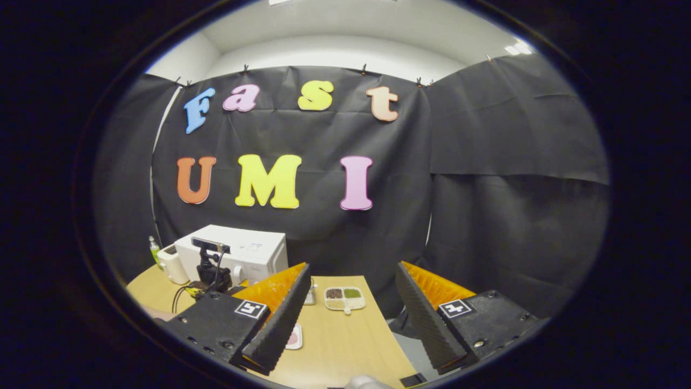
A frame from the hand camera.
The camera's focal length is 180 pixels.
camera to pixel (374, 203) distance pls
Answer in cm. Estimated at 87.0 centimeters.
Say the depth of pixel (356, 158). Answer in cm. I'd say 83.6 centimeters.
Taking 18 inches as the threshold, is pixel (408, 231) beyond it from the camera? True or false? true
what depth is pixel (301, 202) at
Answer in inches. Pixel (301, 202) sits about 32.7 inches away.
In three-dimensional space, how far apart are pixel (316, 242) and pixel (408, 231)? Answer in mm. That's roughly 504 millimeters.
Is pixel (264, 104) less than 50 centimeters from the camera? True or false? false
